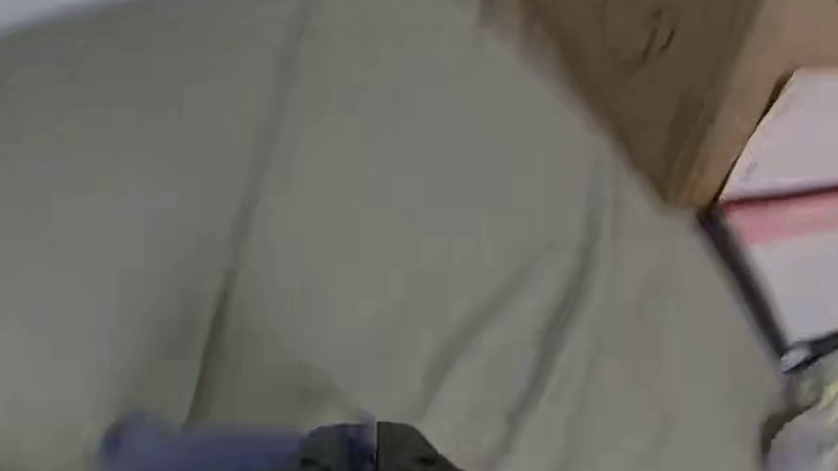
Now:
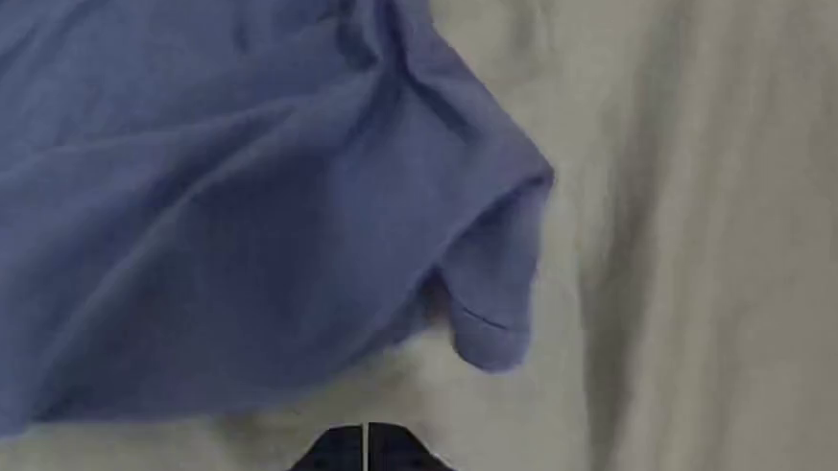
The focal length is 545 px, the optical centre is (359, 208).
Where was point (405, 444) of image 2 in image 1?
on the gripper
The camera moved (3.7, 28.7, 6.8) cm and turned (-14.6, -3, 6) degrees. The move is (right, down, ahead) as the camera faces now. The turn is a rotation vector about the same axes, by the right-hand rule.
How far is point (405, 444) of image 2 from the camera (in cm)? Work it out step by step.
Match in image 1: it moves with the camera, so can't triangulate
Depth ≈ 9.6 cm
